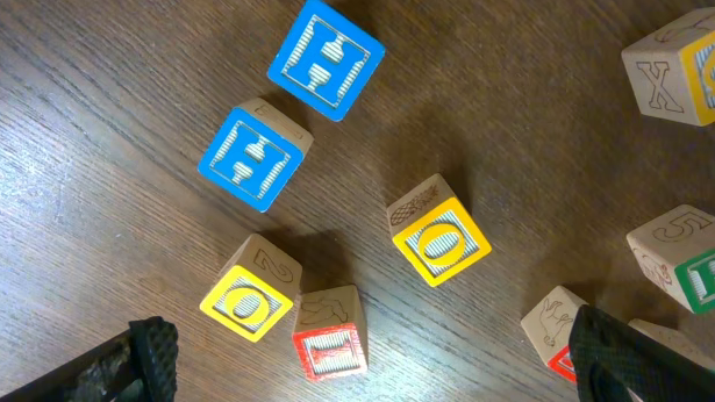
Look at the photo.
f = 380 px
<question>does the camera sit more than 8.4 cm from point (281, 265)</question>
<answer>yes</answer>
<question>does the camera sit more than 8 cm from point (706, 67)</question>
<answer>yes</answer>
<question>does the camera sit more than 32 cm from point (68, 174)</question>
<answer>no</answer>
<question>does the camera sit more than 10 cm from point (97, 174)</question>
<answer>yes</answer>
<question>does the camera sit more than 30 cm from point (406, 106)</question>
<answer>no</answer>
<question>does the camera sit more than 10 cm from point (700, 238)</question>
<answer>yes</answer>
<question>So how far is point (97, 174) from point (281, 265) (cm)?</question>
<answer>~9.4 cm</answer>
